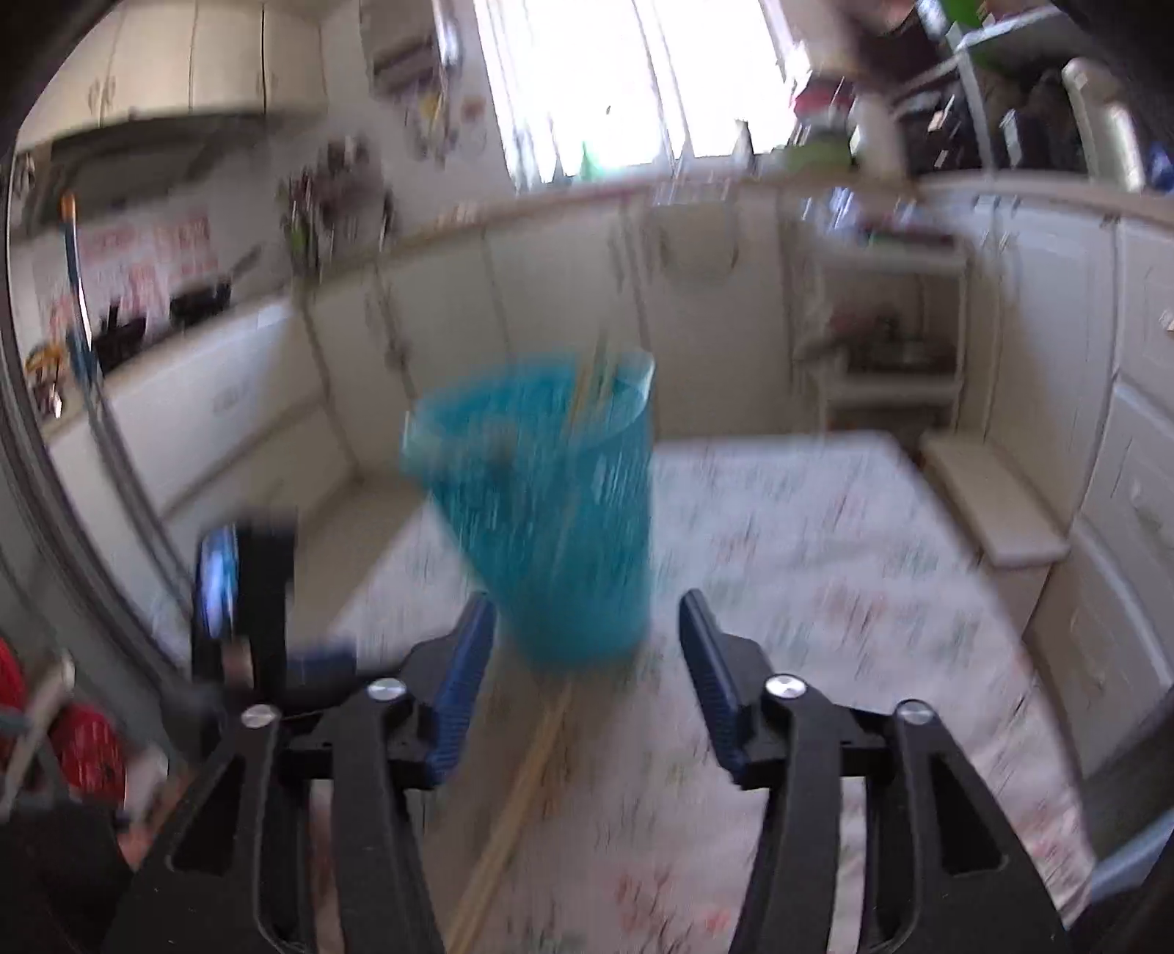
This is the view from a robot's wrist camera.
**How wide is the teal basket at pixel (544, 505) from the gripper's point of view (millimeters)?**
108 millimeters

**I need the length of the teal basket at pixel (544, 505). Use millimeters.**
187 millimeters

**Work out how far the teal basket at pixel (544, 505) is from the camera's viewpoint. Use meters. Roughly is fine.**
0.20 meters

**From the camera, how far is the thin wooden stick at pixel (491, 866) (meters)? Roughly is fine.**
0.16 meters

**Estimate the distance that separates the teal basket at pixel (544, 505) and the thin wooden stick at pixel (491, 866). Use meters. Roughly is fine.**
0.18 meters

